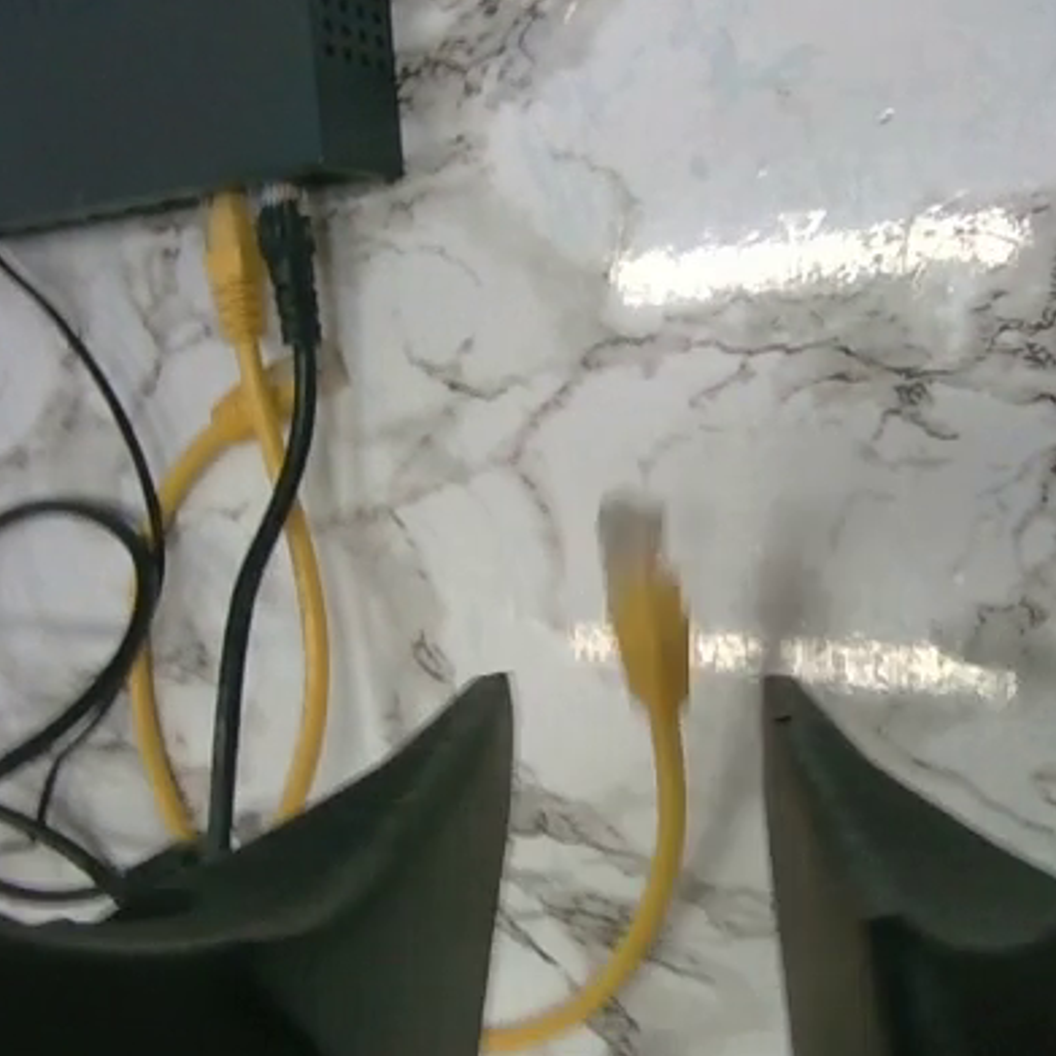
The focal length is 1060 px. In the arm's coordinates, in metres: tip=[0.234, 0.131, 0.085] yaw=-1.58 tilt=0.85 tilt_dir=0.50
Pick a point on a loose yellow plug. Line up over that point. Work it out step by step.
Loose yellow plug: at (627, 555)
Going straight down, the gripper lands at: (826, 606)
Error right in the picture ≈ -0.046 m
Error up in the picture ≈ 0.008 m
Picture right, in the arm's axes = (cos(yaw), sin(yaw)) = (cos(-1.58), sin(-1.58)) = (-0.009, -1.000)
Picture up, in the arm's axes = (-sin(yaw), cos(yaw)) = (1.000, -0.009)
Move = error right * picture right + error up * picture up = -0.046 * (-0.009, -1.000) + 0.008 * (1.000, -0.009) = (0.008, 0.046) m
New position = tip + move = (0.234, 0.131) + (0.008, 0.046) = (0.242, 0.177) m
Length of the move = sqrt(0.008^2 + 0.046^2) = 0.047 m
Lined up already (within 0.02 m)? 0.047 >= 0.02, so no
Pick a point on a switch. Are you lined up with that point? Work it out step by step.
Switch: at (120, 41)
Going straight down, the gripper lands at: (826, 606)
Error right in the picture ≈ -0.162 m
Error up in the picture ≈ 0.125 m
Picture right, in the arm's axes = (cos(yaw), sin(yaw)) = (cos(-1.58), sin(-1.58)) = (-0.009, -1.000)
Picture up, in the arm's axes = (-sin(yaw), cos(yaw)) = (1.000, -0.009)
Move = error right * picture right + error up * picture up = -0.162 * (-0.009, -1.000) + 0.125 * (1.000, -0.009) = (0.126, 0.161) m
New position = tip + move = (0.234, 0.131) + (0.126, 0.161) = (0.360, 0.292) m
Length of the move = sqrt(0.126^2 + 0.161^2) = 0.204 m
Lined up (within 0.02 m)? 0.204 >= 0.02, so no
